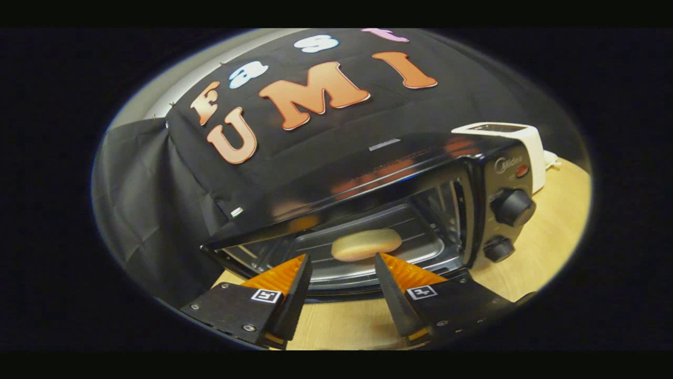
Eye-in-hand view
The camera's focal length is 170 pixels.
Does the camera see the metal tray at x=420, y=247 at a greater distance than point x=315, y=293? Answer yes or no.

no

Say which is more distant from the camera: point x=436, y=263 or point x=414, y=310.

point x=436, y=263

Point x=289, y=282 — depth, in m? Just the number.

0.095

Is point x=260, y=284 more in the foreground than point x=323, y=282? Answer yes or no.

yes

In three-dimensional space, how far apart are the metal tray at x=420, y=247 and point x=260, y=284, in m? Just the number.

0.175

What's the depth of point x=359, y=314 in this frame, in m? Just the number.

0.179

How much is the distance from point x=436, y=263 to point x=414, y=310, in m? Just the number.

0.132

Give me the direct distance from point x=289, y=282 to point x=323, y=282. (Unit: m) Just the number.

0.149

